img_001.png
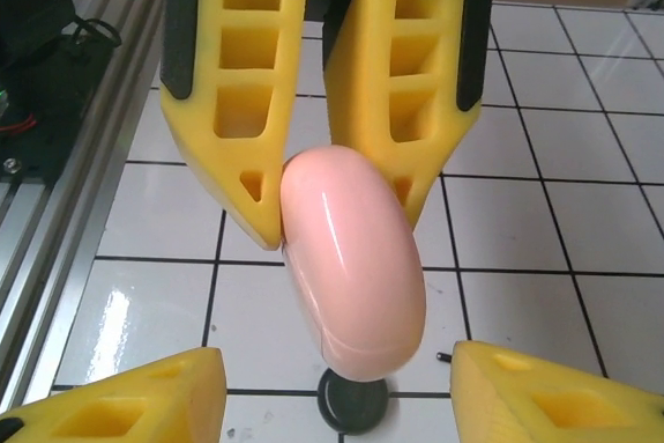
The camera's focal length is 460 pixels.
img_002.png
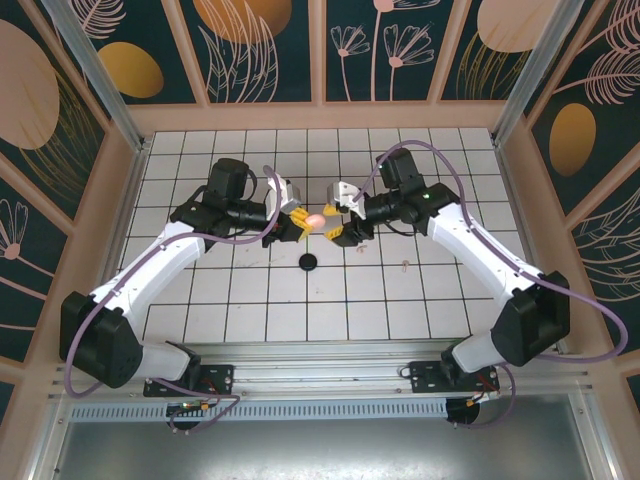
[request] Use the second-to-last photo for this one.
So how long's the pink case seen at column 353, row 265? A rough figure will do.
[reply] 4 centimetres
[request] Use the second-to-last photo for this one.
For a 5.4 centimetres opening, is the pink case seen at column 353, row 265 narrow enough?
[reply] yes
